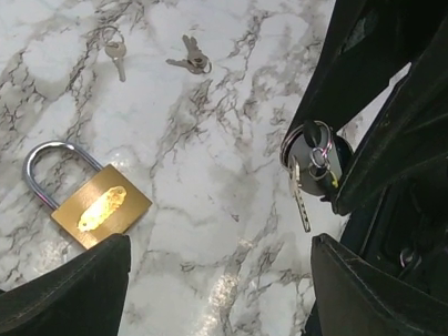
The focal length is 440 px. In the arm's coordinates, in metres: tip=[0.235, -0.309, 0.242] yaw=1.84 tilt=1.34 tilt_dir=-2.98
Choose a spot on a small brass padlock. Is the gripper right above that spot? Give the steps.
Small brass padlock: at (107, 205)
Going straight down, the gripper lands at: (113, 327)
Gap right in the picture ≈ -0.018 m
Gap up in the picture ≈ 0.092 m
Picture right, in the arm's axes = (cos(yaw), sin(yaw)) = (cos(1.84), sin(1.84)) = (-0.266, 0.964)
Picture up, in the arm's axes = (-sin(yaw), cos(yaw)) = (-0.964, -0.266)
Move = gap right × picture right + gap up × picture up = -0.018 × (-0.266, 0.964) + 0.092 × (-0.964, -0.266) = (-0.084, -0.042) m
Goal = tip + move = (0.235, -0.309) + (-0.084, -0.042) = (0.151, -0.351) m
Length of the move = √((-0.084)² + (-0.042)²) = 0.094 m
Lined up (within 0.02 m)? 0.094 ≥ 0.02, so no
